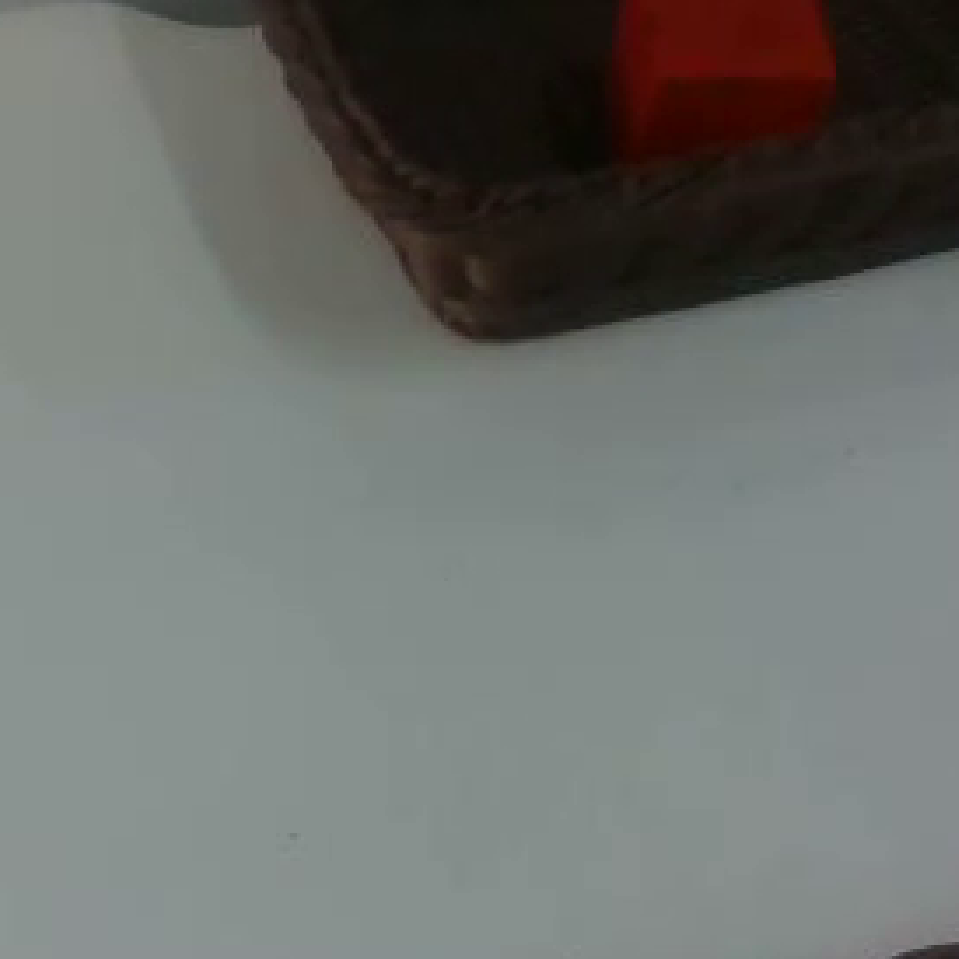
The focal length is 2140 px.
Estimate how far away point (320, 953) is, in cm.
49.0
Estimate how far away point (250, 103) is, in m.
0.674
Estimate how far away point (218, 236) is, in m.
0.637
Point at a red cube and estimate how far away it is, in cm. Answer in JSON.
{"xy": [722, 54], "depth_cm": 57.9}
